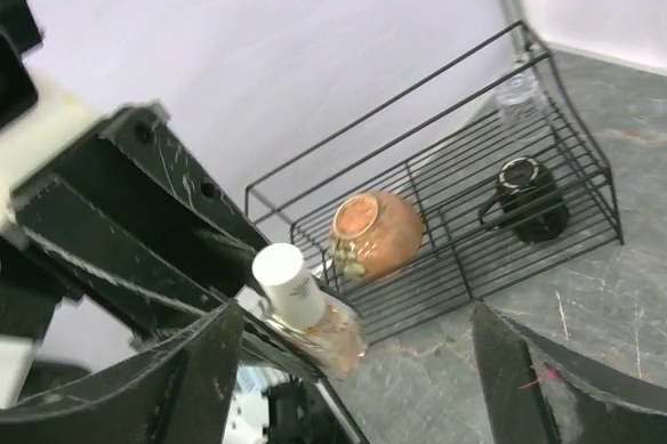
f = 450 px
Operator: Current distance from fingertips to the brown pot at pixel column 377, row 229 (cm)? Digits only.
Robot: 40
